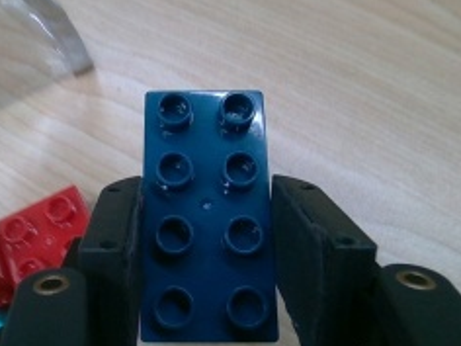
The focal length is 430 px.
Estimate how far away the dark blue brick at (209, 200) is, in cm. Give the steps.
Actual span: about 6.6 cm
Edges: (209, 90), (209, 341)
Span in the image = 341 - 90 = 251 px
Depth = focal length * actual span / span in the image = 430 * 6.6 / 251 = 11.3 cm
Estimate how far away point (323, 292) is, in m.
0.07
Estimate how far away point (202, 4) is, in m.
0.20
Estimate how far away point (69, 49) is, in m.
0.18
